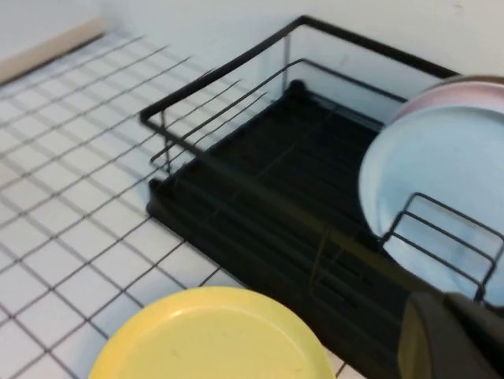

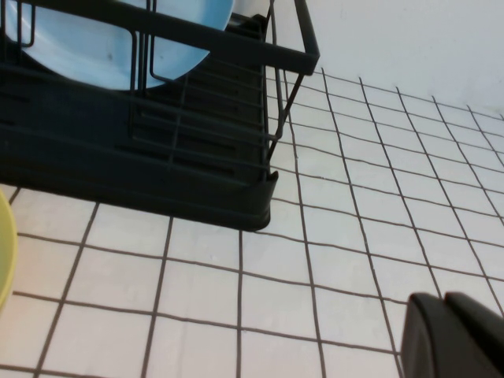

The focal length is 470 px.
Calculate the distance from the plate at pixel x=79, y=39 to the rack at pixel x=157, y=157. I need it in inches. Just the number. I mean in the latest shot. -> 4.1
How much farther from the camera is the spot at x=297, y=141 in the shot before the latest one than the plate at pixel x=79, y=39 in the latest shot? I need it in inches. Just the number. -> 10.7
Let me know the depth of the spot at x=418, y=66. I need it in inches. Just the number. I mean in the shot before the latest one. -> 20.8
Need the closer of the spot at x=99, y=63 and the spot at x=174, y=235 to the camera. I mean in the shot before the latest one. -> spot at x=174, y=235
